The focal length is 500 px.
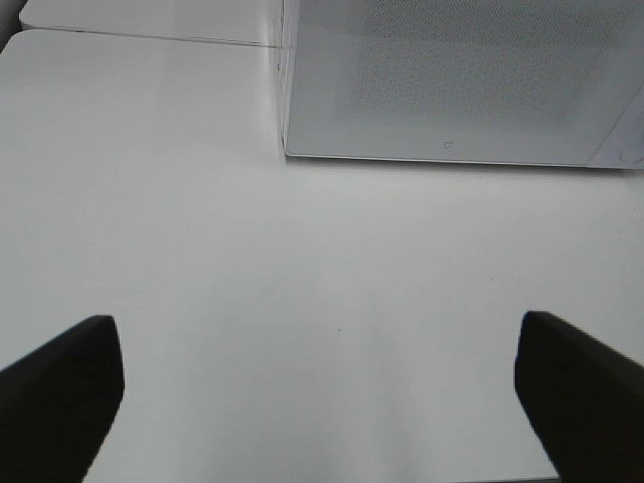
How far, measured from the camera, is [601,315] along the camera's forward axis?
44.7cm

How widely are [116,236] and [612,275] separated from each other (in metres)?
0.467

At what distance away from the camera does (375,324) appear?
1.377 ft

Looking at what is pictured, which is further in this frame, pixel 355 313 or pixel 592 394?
pixel 355 313

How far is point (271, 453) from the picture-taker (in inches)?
13.52

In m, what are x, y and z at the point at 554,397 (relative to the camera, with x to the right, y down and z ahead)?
(0.049, 0.037, 0.105)

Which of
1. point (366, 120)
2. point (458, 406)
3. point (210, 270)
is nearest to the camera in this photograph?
point (458, 406)

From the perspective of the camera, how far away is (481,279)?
461 mm

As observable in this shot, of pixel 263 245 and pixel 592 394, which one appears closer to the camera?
pixel 592 394

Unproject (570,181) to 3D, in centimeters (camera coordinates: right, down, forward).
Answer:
(28.2, -4.3, 56.6)

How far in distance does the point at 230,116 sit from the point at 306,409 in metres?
0.357

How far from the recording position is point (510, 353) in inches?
16.26

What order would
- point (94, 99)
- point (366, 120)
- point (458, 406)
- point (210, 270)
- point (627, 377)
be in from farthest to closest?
point (94, 99) > point (366, 120) > point (210, 270) > point (458, 406) > point (627, 377)

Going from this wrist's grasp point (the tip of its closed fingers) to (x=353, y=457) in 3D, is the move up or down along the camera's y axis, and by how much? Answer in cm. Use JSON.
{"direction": "down", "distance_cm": 13.3}

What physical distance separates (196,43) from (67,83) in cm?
17.6

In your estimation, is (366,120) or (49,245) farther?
(366,120)

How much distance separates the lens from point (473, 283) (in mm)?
457

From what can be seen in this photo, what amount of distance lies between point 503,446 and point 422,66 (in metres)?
0.323

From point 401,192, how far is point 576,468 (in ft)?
1.436

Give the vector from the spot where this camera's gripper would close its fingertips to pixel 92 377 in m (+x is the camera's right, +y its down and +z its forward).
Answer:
(-0.048, 0.002, -0.015)

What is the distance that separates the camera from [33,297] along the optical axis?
40.6 cm

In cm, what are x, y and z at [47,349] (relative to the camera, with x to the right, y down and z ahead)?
(-5.3, 2.5, 9.8)

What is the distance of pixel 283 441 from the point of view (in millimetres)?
349

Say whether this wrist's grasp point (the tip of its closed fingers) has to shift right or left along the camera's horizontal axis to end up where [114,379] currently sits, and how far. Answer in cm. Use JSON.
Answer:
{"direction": "left", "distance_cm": 4.8}

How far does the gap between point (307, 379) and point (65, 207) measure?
0.923ft

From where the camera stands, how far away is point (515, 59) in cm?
46.2

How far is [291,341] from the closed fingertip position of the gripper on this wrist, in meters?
0.290
